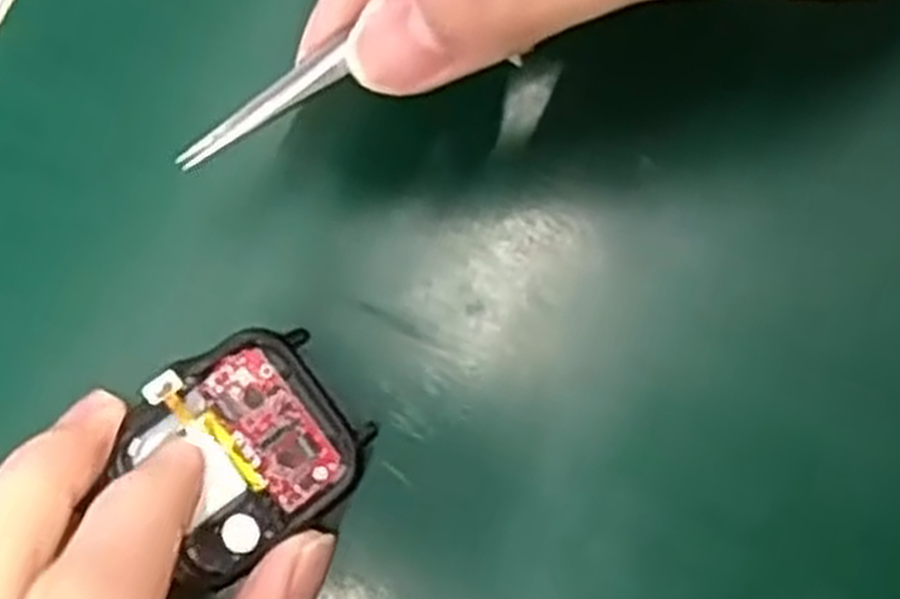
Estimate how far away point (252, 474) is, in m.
0.208
